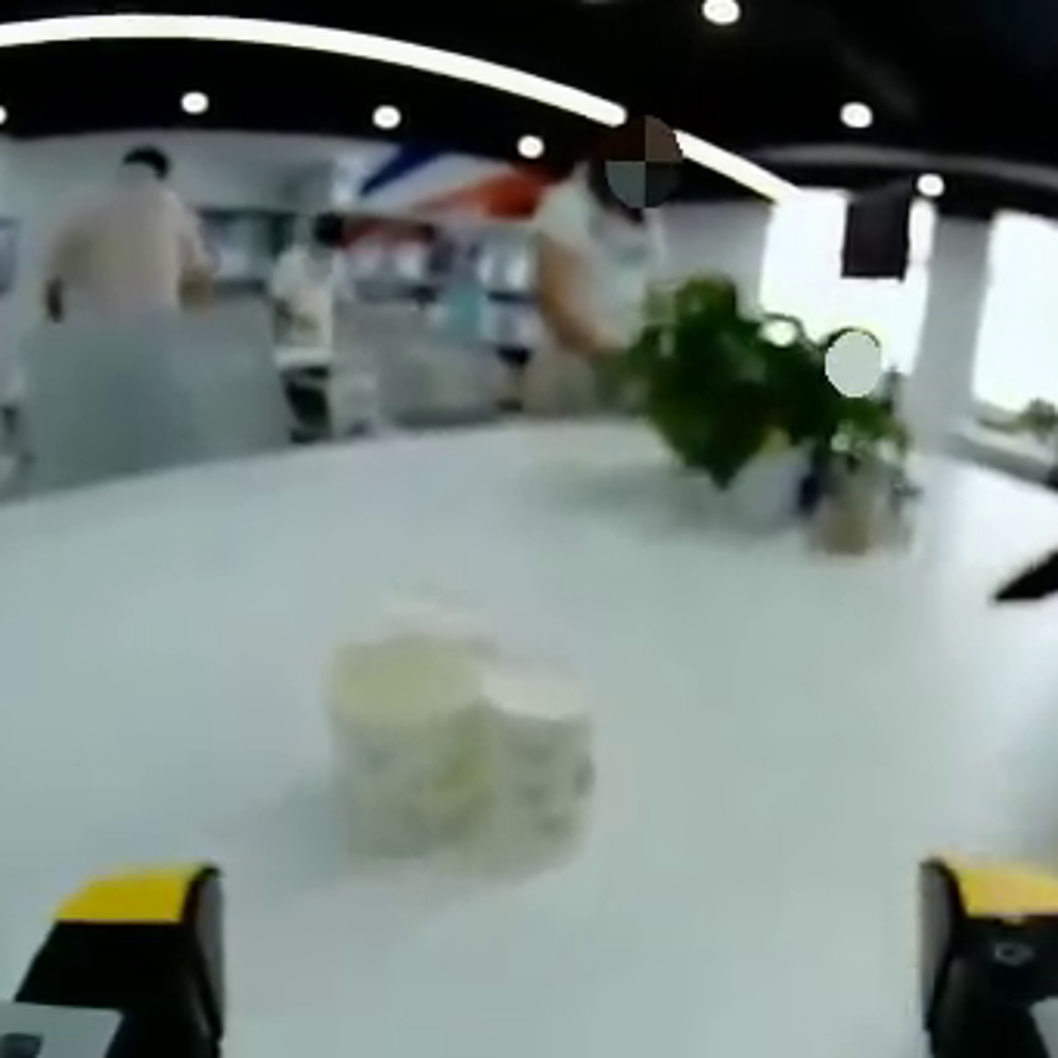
Actual length of the paper cup at pixel (x=401, y=693), please.
a: 105mm
b: 59mm
Answer: a
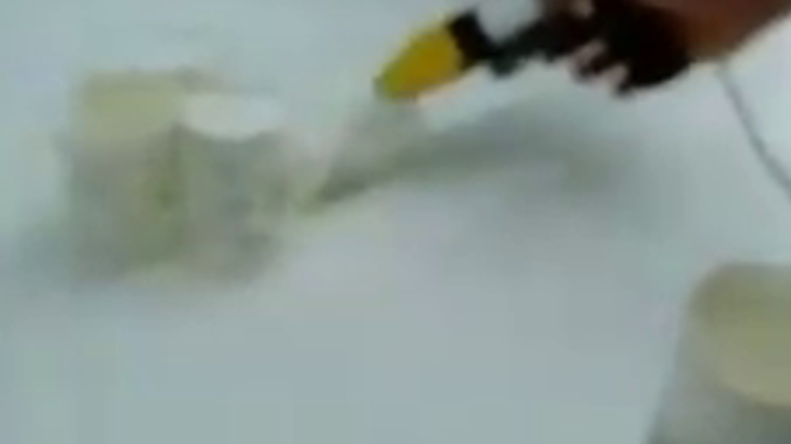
Actual length of the white paper cup at pixel (x=236, y=145), please.
a: 159mm
b: 89mm
Answer: b
